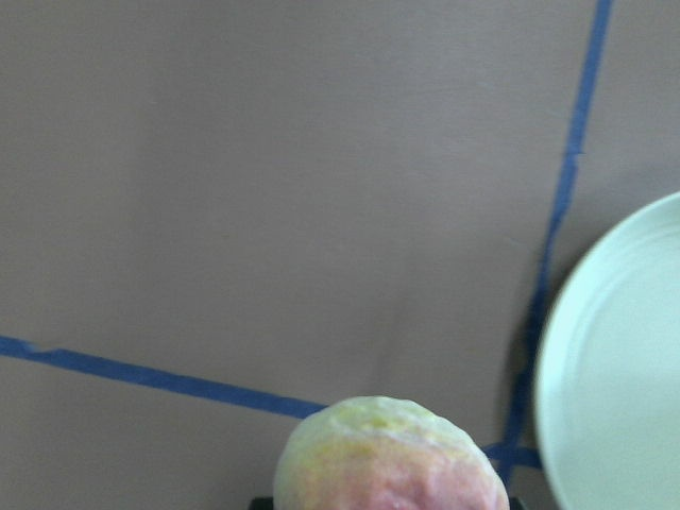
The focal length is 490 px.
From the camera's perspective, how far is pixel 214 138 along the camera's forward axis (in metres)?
0.280

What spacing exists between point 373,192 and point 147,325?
0.147 meters

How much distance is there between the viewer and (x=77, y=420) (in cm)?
26.5

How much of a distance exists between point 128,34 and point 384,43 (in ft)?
0.484

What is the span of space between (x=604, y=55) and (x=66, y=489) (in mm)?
399

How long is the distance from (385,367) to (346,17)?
20.6 cm

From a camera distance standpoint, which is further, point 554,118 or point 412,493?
point 554,118

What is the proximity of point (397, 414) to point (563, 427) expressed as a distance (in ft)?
0.445

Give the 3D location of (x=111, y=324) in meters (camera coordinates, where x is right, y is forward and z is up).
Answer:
(-0.126, 0.269, -0.039)

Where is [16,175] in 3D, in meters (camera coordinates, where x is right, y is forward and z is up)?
(-0.179, 0.270, 0.043)

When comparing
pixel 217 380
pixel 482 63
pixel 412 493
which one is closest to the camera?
pixel 412 493

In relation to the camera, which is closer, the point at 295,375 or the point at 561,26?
the point at 295,375

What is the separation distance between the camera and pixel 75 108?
0.902 feet

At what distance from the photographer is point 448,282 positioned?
285 millimetres

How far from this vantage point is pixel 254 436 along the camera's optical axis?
0.270 meters

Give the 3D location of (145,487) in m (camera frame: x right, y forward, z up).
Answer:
(-0.106, 0.265, -0.126)

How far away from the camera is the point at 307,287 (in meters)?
0.278

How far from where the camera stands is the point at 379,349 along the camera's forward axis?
27.9 cm

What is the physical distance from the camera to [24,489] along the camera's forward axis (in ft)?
0.855

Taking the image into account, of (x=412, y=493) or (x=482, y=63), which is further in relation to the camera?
(x=482, y=63)

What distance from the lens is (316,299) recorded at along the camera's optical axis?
278mm

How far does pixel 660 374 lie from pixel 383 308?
0.543ft

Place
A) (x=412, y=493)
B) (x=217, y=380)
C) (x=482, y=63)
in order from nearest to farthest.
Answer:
1. (x=412, y=493)
2. (x=217, y=380)
3. (x=482, y=63)
